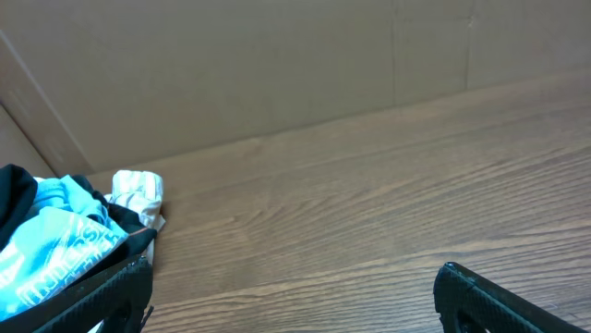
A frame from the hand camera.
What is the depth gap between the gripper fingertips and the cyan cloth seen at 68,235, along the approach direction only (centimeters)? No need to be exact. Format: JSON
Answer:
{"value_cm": 13}
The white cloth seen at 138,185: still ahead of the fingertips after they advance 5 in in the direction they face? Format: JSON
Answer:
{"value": true}
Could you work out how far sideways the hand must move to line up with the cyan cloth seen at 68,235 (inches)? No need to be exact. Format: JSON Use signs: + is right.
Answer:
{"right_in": -8}
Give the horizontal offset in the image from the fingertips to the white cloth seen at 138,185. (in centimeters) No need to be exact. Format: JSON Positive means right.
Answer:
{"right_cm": -21}
